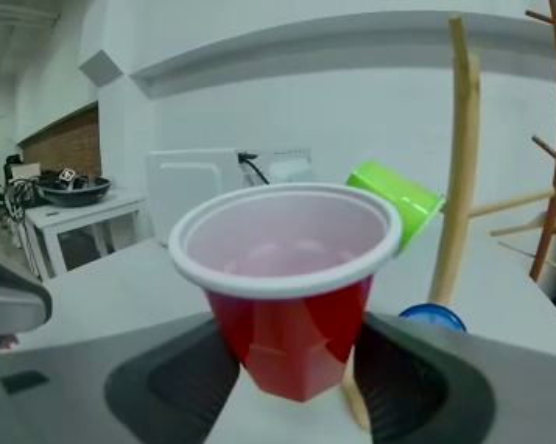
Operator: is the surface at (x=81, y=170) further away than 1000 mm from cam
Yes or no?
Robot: Yes
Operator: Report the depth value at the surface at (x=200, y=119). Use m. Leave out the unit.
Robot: 1.179
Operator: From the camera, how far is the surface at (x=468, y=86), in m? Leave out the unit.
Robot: 0.123
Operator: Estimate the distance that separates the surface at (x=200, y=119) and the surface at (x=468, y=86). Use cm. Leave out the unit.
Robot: 128.1
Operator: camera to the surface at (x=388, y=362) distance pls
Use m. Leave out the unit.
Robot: 0.075
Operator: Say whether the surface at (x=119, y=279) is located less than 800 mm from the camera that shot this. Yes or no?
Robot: Yes
